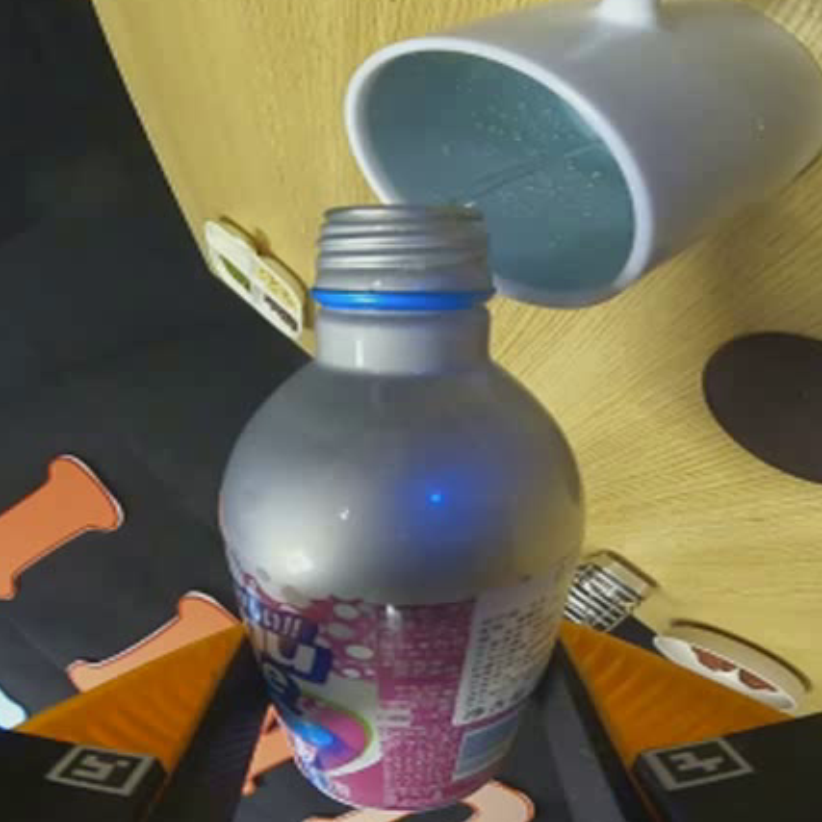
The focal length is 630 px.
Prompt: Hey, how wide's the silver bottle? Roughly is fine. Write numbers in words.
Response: Six centimetres

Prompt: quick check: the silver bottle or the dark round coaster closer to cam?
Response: The silver bottle

